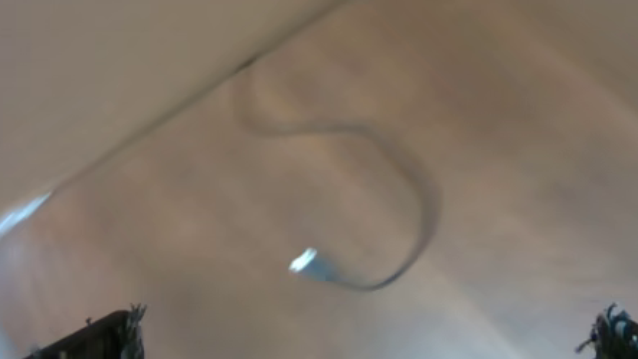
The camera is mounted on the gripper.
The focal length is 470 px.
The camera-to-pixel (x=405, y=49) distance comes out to 26 inches.
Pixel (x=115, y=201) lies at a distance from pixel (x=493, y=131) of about 19 inches.
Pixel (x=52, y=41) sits 19 inches from the camera.
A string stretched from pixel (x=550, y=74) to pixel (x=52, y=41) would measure 24 inches.
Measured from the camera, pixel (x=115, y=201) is 24 inches away.
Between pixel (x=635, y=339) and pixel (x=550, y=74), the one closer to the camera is pixel (x=635, y=339).
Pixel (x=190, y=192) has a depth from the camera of 24 inches.
